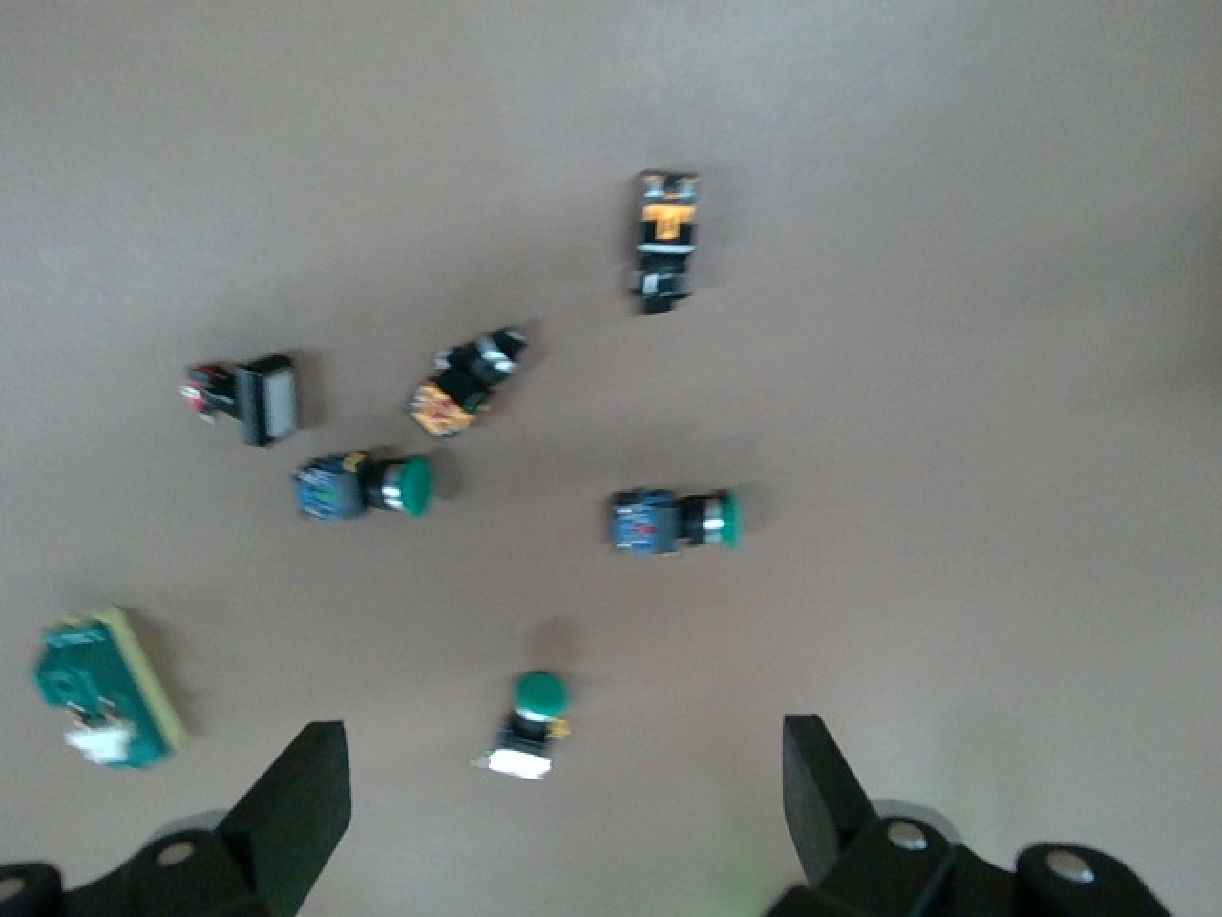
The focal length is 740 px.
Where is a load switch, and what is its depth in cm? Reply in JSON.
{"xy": [107, 688], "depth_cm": 50.8}
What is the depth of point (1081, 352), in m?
0.45
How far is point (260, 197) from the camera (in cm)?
41.9
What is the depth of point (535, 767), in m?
0.54
